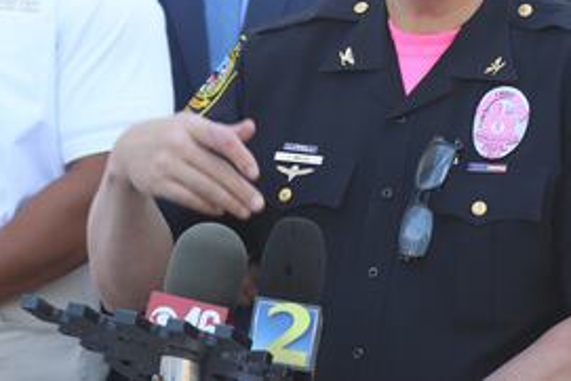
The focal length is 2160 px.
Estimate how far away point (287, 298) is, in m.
3.118
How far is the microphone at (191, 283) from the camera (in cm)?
303.7
